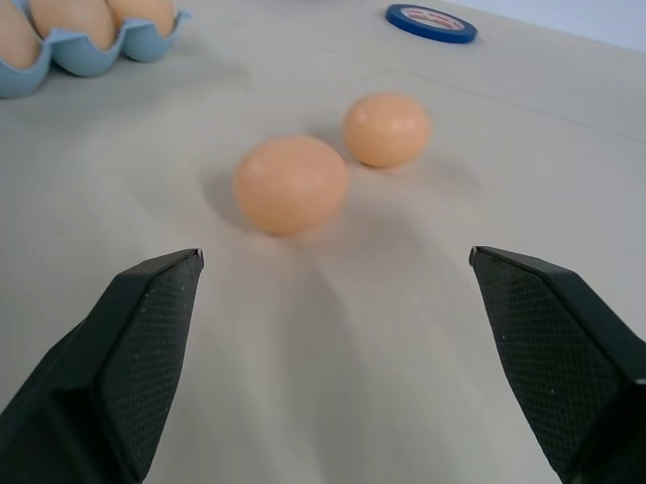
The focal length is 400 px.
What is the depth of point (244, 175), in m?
0.17
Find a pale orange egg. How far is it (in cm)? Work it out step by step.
Position in the image: (290, 184)
Opposite edges: (237, 201), (344, 166)
Span in the image = √((344 - 237)² + (201 - 166)²) = 113 px
Actual span ≈ 5.0 cm
Distance from the camera = focal length · actual span / span in the image = 400 · 5.0 / 113 = 17.7 cm
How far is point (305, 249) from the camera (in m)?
0.19
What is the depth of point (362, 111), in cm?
21.2
